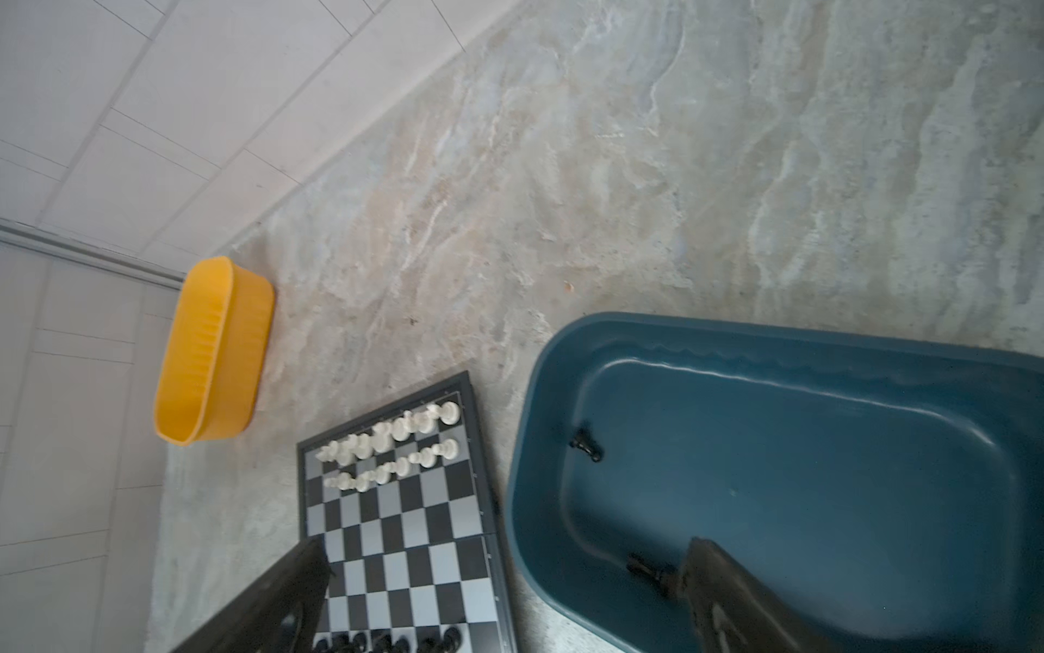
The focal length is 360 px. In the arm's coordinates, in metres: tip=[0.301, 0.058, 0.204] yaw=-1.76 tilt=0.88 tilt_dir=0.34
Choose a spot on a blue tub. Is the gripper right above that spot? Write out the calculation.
Blue tub: pixel (850, 456)
Going straight down, the gripper lands at: (641, 494)
Offset right in the picture ≈ 0.115 m
Offset up in the picture ≈ 0.024 m
Picture right, in the arm's axes = (cos(yaw), sin(yaw)) = (cos(-1.76), sin(-1.76)) = (-0.188, -0.982)
Picture up, in the arm's axes = (-sin(yaw), cos(yaw)) = (0.982, -0.188)
Move = offset right × picture right + offset up × picture up = 0.115 × (-0.188, -0.982) + 0.024 × (0.982, -0.188) = (0.002, -0.117) m
New position = tip + move = (0.301, 0.058) + (0.002, -0.117) = (0.303, -0.059) m
Distance to move = √(0.002² + (-0.117)²) = 0.117 m
Lined up (within 0.02 m)? 0.117 ≥ 0.02, so no
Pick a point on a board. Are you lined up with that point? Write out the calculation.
Board: pixel (411, 536)
Going straight down, the gripper lands at: (641, 494)
Offset right in the picture ≈ -0.193 m
Offset up in the picture ≈ -0.038 m
Picture right, in the arm's axes = (cos(yaw), sin(yaw)) = (cos(-1.76), sin(-1.76)) = (-0.188, -0.982)
Picture up, in the arm's axes = (-sin(yaw), cos(yaw)) = (0.982, -0.188)
Move = offset right × picture right + offset up × picture up = -0.193 × (-0.188, -0.982) + (-0.038) × (0.982, -0.188) = (-0.001, 0.197) m
New position = tip + move = (0.301, 0.058) + (-0.001, 0.197) = (0.300, 0.255) m
Distance to move = √((-0.001)² + 0.197²) = 0.197 m
Lined up (within 0.02 m)? 0.197 ≥ 0.02, so no
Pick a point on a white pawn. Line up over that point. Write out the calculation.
White pawn: pixel (447, 411)
Going straight down, the gripper lands at: (641, 494)
Offset right in the picture ≈ -0.150 m
Offset up in the picture ≈ 0.060 m
Picture right, in the arm's axes = (cos(yaw), sin(yaw)) = (cos(-1.76), sin(-1.76)) = (-0.188, -0.982)
Picture up, in the arm's axes = (-sin(yaw), cos(yaw)) = (0.982, -0.188)
Move = offset right × picture right + offset up × picture up = -0.150 × (-0.188, -0.982) + 0.060 × (0.982, -0.188) = (0.087, 0.136) m
New position = tip + move = (0.301, 0.058) + (0.087, 0.136) = (0.388, 0.194) m
Distance to move = √(0.087² + 0.136²) = 0.161 m
Lined up before moving (within 0.02 m)? 0.161 ≥ 0.02, so no
